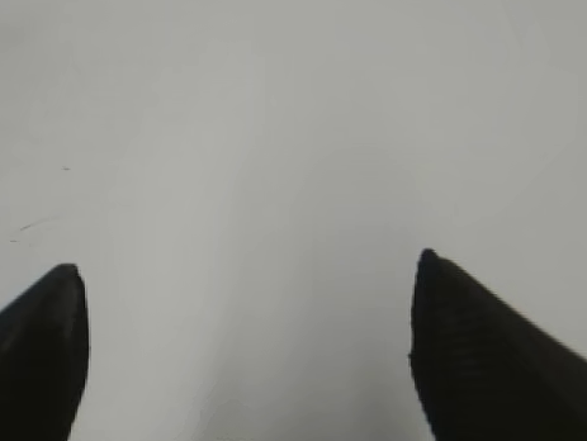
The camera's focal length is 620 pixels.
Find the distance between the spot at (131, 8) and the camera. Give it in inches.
It's roughly 18.7 inches from the lens.
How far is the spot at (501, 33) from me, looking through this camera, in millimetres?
About 483 millimetres from the camera.
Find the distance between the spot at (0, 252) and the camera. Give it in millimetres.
The camera is 360 millimetres from the spot at (0, 252).
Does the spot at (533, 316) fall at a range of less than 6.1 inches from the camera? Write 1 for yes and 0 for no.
0
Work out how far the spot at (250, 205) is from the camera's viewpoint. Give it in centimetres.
That's 38.8 centimetres.
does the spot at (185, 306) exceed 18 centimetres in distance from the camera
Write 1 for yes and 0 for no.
1
